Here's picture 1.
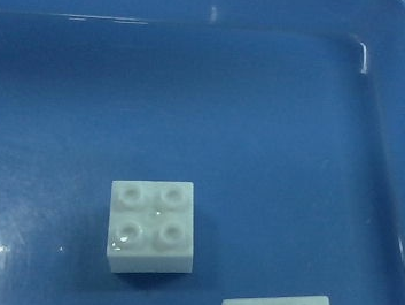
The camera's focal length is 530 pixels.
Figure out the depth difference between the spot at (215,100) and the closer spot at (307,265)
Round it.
0.04m

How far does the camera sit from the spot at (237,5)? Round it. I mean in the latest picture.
0.28m

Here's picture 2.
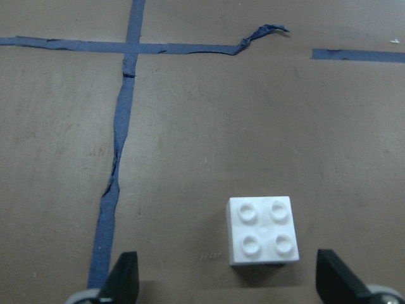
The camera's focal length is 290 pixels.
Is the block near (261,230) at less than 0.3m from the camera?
yes

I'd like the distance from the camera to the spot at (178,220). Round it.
0.17m

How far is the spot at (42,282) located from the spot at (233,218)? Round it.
0.10m

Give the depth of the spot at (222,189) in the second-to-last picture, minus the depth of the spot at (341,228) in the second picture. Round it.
0.07m

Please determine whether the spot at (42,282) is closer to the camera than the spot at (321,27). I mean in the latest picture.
yes

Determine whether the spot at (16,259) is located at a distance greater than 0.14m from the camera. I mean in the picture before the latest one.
yes

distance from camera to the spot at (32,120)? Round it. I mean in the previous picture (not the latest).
0.25m

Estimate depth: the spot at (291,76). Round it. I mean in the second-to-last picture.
0.27m

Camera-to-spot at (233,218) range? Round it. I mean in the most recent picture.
0.15m

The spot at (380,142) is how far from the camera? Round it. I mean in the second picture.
0.19m

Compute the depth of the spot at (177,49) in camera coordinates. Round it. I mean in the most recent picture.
0.22m

